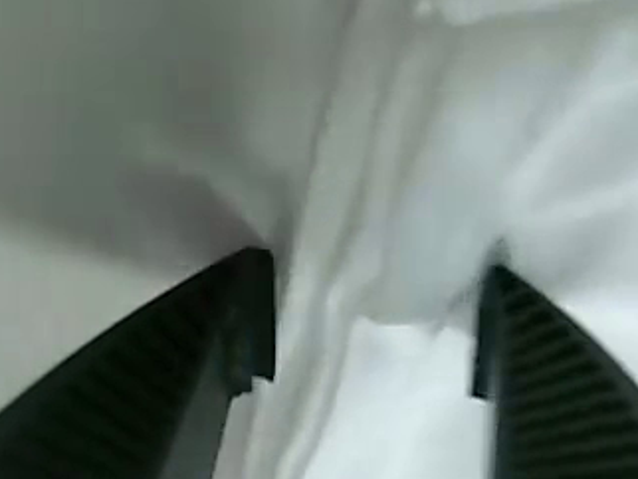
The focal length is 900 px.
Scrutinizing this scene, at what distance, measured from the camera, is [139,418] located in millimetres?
99

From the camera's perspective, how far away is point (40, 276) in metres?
0.148

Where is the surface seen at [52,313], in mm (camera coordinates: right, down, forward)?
(-45, 12, 152)

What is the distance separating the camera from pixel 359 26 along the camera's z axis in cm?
12.3

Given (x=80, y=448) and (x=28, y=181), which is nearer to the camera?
(x=80, y=448)

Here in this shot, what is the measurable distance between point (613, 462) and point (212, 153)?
0.229ft

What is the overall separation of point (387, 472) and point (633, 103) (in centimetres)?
7.4

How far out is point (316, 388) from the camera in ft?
0.483

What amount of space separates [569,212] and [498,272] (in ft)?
0.043

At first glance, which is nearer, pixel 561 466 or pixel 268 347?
pixel 561 466

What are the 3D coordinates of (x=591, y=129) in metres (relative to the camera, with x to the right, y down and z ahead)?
(0.037, -0.015, 0.121)

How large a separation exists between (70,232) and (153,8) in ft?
0.135

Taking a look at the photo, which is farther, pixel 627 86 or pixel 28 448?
pixel 627 86

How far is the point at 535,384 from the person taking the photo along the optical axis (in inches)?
4.14

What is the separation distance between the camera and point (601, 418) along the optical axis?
3.93 inches

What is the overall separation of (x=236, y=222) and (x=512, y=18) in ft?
0.171

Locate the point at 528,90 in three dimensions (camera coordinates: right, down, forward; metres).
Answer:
(0.028, -0.020, 0.120)

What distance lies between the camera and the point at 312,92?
0.128 metres

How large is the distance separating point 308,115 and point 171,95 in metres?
0.020

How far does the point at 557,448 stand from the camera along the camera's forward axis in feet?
0.313

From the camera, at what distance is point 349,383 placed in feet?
0.477
